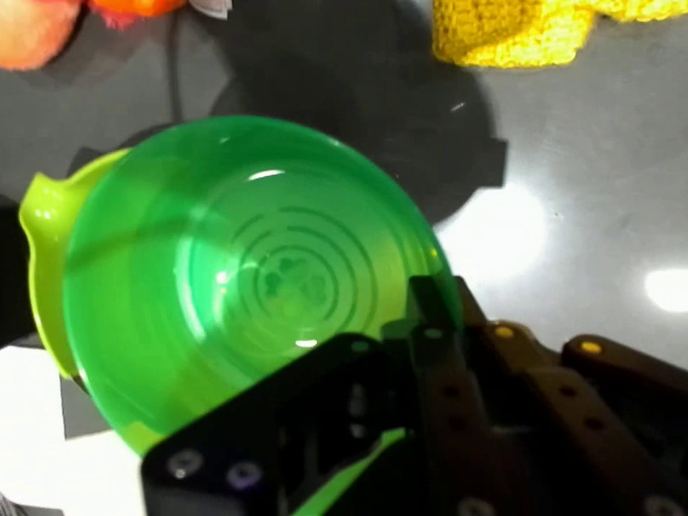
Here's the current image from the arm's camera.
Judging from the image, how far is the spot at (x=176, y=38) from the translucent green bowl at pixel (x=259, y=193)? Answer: 25.5 centimetres
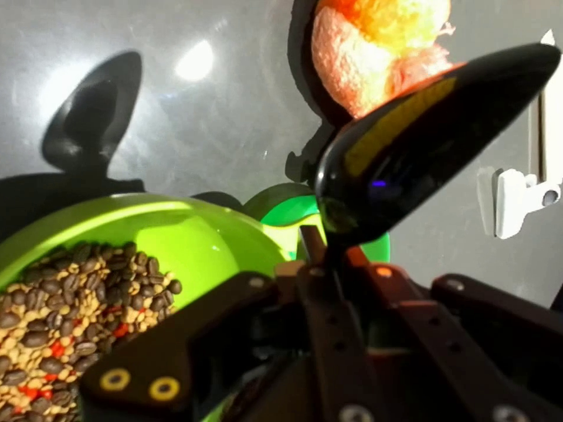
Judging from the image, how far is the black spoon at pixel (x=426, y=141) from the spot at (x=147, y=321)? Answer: 19.4 centimetres
